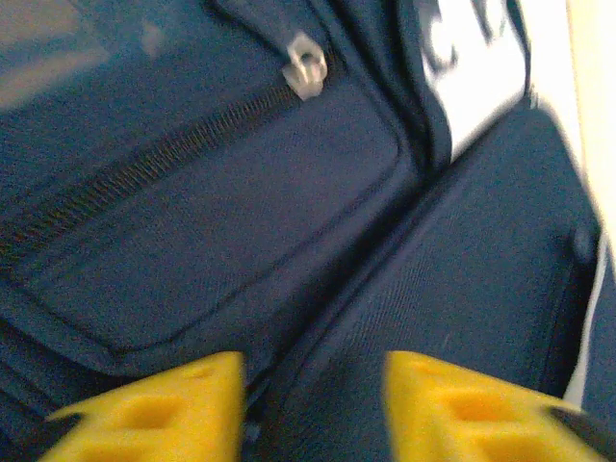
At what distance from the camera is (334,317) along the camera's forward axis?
0.107 meters

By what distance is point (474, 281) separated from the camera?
0.144 metres

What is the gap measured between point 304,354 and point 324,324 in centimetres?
1.1

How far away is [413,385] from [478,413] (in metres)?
0.013

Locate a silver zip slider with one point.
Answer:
(306,68)

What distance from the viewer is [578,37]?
50.1 cm

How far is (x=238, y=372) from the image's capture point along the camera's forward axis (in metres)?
0.086

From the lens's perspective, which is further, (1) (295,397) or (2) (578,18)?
(2) (578,18)

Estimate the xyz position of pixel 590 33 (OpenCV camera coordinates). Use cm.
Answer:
(37.7, -26.3, 50.1)

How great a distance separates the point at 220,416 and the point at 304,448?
0.111 ft

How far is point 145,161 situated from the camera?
8.5 centimetres

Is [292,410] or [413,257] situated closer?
[292,410]

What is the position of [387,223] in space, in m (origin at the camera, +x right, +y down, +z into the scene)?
(0.027, -0.002, 0.130)

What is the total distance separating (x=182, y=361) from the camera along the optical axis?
0.087 metres

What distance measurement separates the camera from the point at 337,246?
11.8 cm

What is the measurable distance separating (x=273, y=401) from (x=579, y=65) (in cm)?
61.1

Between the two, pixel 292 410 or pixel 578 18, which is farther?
pixel 578 18

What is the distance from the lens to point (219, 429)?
71mm
